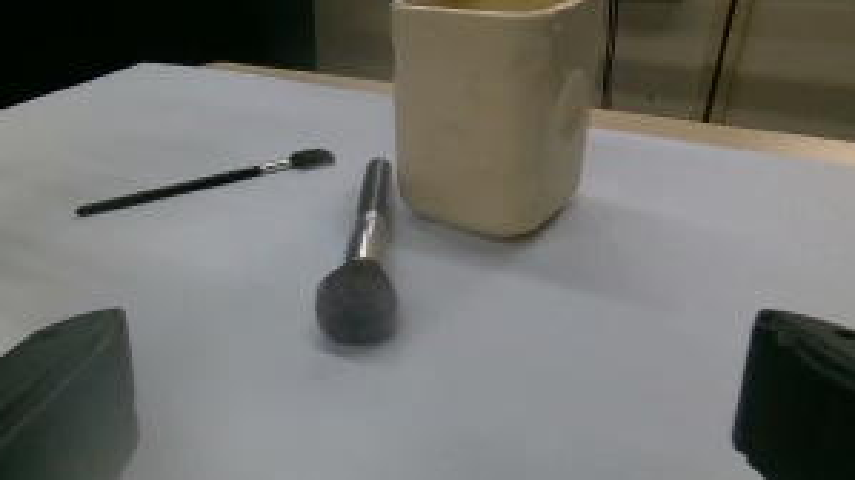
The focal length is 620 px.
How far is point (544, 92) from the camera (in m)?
0.270
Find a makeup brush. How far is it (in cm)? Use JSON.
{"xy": [353, 298], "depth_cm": 24.5}
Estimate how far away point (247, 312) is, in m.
0.278
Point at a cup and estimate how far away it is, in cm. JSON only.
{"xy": [496, 38], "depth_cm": 25.6}
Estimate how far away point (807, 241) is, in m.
0.296
